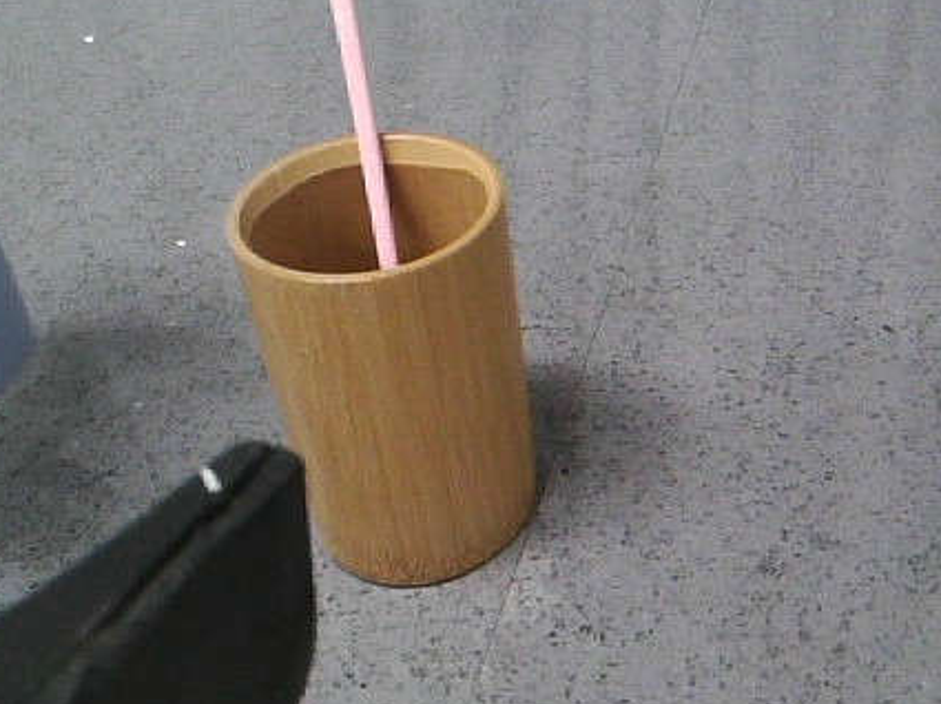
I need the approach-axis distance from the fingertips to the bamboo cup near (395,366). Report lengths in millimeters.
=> 180
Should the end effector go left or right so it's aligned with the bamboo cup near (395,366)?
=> left
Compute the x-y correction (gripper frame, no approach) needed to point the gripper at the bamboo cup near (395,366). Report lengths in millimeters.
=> left 68 / down 81
